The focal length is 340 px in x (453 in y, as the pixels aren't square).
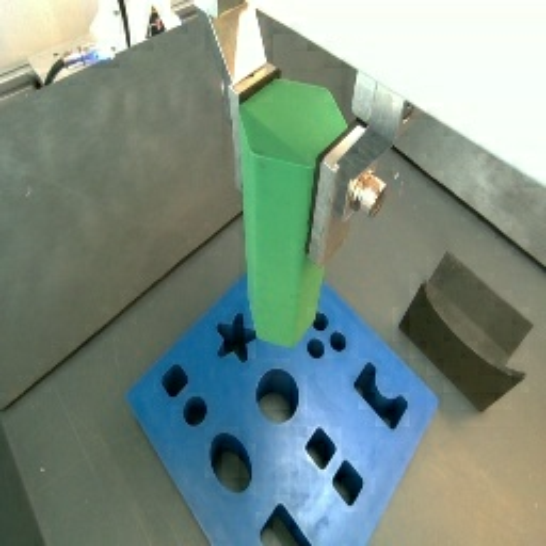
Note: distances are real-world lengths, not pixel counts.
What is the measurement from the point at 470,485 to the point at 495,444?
54 mm

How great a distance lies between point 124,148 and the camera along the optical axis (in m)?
0.41

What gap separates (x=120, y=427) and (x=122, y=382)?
4.0 cm

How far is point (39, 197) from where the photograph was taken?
359mm

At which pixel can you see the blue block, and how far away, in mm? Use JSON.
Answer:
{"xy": [361, 453], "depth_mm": 320}

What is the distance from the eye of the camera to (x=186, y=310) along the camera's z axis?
438 millimetres

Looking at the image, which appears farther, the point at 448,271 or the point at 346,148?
the point at 448,271

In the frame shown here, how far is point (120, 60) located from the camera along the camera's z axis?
395 millimetres

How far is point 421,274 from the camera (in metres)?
0.49

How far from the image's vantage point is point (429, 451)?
0.37 meters

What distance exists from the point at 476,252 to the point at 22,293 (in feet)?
2.02

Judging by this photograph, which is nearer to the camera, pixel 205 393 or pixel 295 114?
pixel 295 114

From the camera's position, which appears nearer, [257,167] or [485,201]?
[257,167]

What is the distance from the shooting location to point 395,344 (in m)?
0.43

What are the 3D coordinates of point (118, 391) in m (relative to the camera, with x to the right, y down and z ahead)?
(-0.171, 0.101, 0.384)

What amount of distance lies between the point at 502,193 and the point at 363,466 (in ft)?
1.43

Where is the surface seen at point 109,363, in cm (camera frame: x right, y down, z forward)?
(-18.8, 8.0, 39.9)

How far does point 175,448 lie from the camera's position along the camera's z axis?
0.31m
